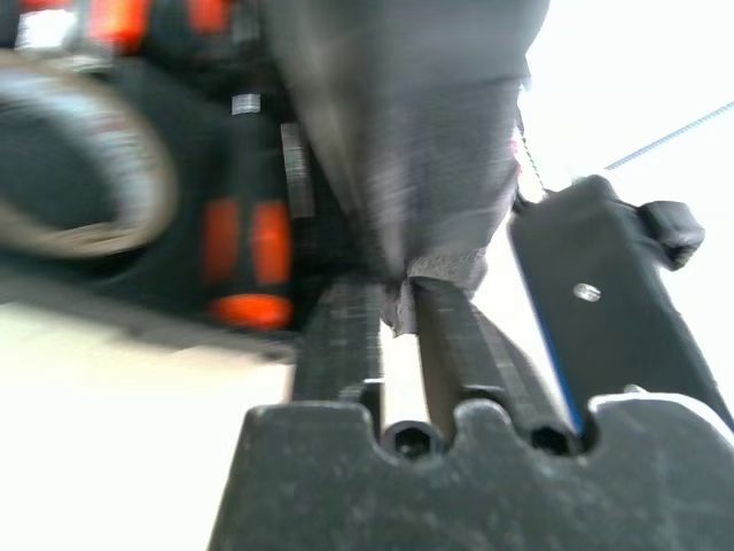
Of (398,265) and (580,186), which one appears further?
(580,186)

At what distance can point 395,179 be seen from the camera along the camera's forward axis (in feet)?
0.35

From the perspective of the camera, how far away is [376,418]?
6.9 cm

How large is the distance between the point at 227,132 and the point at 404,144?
8.0 centimetres

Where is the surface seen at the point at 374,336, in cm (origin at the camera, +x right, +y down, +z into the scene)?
(0.2, 1.1, 8.1)

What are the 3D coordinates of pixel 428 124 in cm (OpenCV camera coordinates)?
(1.5, -3.3, 10.1)

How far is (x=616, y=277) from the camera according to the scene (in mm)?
374

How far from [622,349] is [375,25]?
1.160ft

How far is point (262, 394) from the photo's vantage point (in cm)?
15.4

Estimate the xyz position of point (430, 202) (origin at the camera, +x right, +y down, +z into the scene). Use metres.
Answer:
(0.017, -0.017, 0.109)

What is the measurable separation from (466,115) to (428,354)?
0.05m

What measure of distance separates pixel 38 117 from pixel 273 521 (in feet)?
0.37

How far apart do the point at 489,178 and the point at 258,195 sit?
0.240 ft

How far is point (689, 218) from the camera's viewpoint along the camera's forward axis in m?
0.41

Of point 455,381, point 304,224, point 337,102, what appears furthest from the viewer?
point 304,224

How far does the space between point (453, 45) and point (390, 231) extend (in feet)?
0.14

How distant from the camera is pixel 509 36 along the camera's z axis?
0.09 m

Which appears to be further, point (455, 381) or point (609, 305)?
point (609, 305)

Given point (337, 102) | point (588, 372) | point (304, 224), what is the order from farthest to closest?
point (588, 372), point (304, 224), point (337, 102)

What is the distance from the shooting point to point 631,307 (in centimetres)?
36.2

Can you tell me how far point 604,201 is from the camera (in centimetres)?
40.1

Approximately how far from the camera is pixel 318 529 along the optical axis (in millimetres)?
44

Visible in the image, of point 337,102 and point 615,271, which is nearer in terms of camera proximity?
point 337,102
